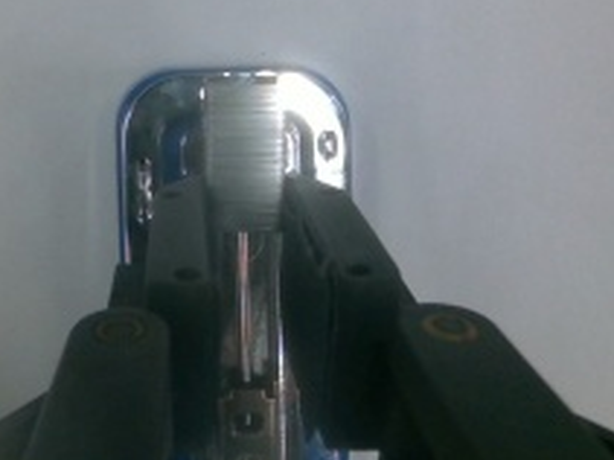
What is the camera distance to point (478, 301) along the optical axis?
0.173m

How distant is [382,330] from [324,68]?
9.8 centimetres

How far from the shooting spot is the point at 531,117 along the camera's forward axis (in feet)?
0.564

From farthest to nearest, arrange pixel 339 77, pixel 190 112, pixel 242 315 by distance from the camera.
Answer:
pixel 339 77, pixel 190 112, pixel 242 315

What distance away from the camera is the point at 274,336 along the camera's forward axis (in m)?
0.118

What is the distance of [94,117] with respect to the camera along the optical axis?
15.5cm

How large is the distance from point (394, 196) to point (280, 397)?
6.9 centimetres

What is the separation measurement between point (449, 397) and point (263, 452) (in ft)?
0.200

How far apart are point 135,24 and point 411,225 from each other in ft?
0.287

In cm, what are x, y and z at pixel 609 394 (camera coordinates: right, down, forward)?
(7.5, 4.1, 17.9)

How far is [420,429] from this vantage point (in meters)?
0.068

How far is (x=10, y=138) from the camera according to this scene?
5.96 inches

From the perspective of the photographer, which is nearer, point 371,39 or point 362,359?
point 362,359

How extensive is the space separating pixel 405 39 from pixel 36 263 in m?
0.111

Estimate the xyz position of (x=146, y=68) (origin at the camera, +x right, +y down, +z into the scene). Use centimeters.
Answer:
(-4.1, -4.1, 15.6)

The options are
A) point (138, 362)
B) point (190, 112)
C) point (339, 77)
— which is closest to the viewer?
point (138, 362)

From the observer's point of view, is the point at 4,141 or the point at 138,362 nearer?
the point at 138,362

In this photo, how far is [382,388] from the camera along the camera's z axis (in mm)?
82

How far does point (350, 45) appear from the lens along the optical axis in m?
0.164

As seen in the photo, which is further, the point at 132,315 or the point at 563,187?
the point at 563,187

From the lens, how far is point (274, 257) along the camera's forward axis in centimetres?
11.7

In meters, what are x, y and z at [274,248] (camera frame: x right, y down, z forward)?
(-0.006, 0.003, 0.116)
